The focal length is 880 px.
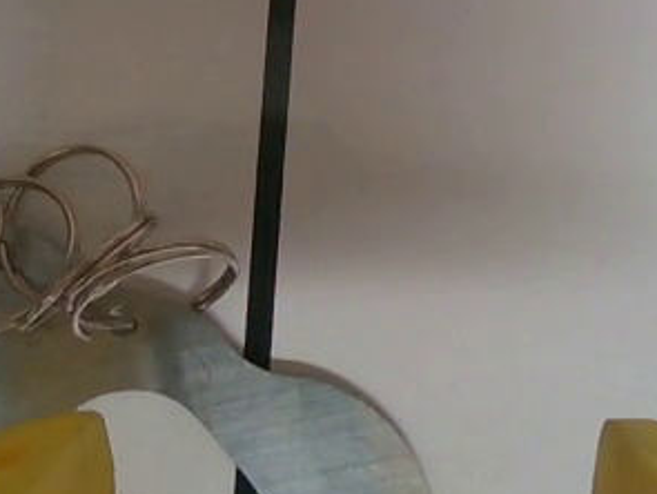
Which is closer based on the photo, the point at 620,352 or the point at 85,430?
the point at 85,430

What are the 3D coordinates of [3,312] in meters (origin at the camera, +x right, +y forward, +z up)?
(-0.046, 0.127, -0.009)

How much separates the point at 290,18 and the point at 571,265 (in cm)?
5.7

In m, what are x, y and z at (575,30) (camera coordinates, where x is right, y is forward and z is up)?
(0.038, 0.133, 0.034)

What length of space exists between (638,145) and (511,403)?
44mm

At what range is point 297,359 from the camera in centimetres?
13.2

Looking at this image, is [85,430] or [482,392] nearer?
[85,430]

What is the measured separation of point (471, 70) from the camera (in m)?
0.13

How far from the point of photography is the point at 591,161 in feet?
0.44

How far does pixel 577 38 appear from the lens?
5.25 inches

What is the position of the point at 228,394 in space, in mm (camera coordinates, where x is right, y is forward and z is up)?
(-14, 131, -21)

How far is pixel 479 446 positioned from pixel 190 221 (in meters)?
0.06

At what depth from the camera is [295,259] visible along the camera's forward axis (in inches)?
5.16

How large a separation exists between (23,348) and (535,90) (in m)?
0.08

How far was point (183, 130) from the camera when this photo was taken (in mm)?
128

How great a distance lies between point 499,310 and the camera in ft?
0.44

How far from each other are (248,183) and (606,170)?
0.06 metres

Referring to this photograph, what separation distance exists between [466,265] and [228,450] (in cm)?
4.4

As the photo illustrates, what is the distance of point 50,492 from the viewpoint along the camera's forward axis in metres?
0.08

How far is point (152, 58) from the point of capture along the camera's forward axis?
127 millimetres
